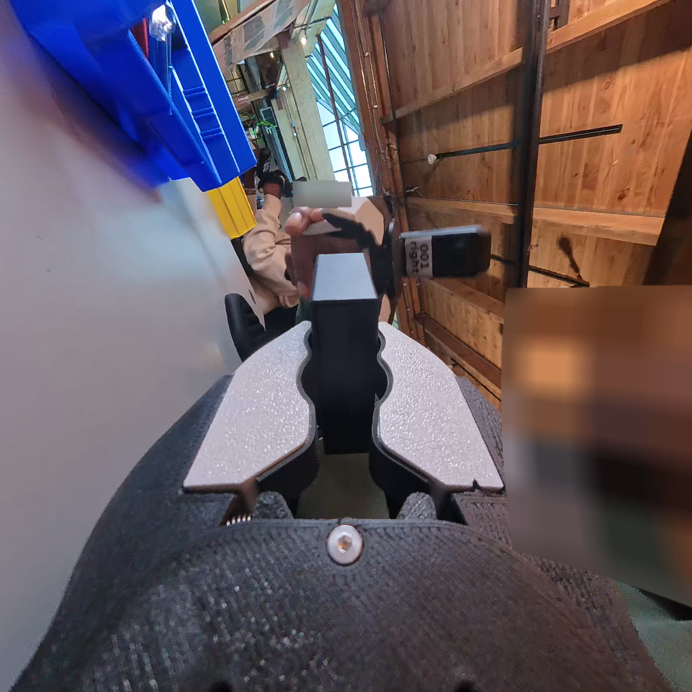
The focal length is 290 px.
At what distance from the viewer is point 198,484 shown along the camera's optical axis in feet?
0.205

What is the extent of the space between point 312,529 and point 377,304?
0.071 metres

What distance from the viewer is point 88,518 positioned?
8.9cm

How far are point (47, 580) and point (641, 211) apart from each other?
3240 mm

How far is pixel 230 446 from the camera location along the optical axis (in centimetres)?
7.1

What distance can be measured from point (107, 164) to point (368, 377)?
0.766 feet

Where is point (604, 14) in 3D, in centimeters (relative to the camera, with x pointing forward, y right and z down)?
(172.0, 153.4, -196.3)

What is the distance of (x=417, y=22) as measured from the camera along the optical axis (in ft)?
11.472

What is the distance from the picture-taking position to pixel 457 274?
0.906ft

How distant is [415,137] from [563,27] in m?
2.645

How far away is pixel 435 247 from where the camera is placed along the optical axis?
0.915ft

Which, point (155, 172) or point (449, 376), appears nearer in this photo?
point (449, 376)

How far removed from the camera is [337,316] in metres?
0.103

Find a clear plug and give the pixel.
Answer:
(161,24)

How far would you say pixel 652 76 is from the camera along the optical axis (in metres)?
1.818

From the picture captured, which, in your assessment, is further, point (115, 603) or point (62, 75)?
point (62, 75)

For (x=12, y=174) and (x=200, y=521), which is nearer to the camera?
(x=200, y=521)

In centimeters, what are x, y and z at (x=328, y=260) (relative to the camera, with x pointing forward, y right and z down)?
(13.0, -0.8, -3.8)

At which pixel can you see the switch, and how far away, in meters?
(342, 337), 0.106 meters
